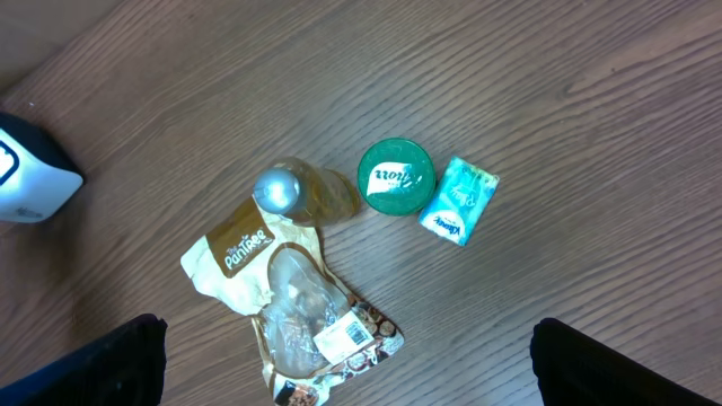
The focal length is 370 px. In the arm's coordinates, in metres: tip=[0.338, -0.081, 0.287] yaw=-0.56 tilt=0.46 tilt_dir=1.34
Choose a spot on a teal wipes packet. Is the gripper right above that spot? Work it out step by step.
Teal wipes packet: at (465, 192)
Going straight down, the gripper lands at: (403, 236)
Gap right in the picture ≈ 0.059 m
Gap up in the picture ≈ 0.045 m
Picture right, in the arm's axes = (cos(yaw), sin(yaw)) = (cos(-0.56), sin(-0.56)) = (0.847, -0.531)
Picture up, in the arm's axes = (-sin(yaw), cos(yaw)) = (0.531, 0.847)
Move = gap right × picture right + gap up × picture up = 0.059 × (0.847, -0.531) + 0.045 × (0.531, 0.847) = (0.074, 0.007) m
New position = tip + move = (0.338, -0.081) + (0.074, 0.007) = (0.412, -0.074) m
Length of the move = √(0.074² + 0.007²) = 0.074 m
Lined up (within 0.02 m)? 0.074 ≥ 0.02, so no
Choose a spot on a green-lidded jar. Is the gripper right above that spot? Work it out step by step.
Green-lidded jar: at (397, 176)
Going straight down, the gripper lands at: (403, 236)
Gap right in the picture ≈ -0.001 m
Gap up in the picture ≈ 0.056 m
Picture right, in the arm's axes = (cos(yaw), sin(yaw)) = (cos(-0.56), sin(-0.56)) = (0.847, -0.531)
Picture up, in the arm's axes = (-sin(yaw), cos(yaw)) = (0.531, 0.847)
Move = gap right × picture right + gap up × picture up = -0.001 × (0.847, -0.531) + 0.056 × (0.531, 0.847) = (0.029, 0.048) m
New position = tip + move = (0.338, -0.081) + (0.029, 0.048) = (0.367, -0.033) m
Length of the move = √(0.029² + 0.048²) = 0.056 m
Lined up (within 0.02 m)? 0.056 ≥ 0.02, so no
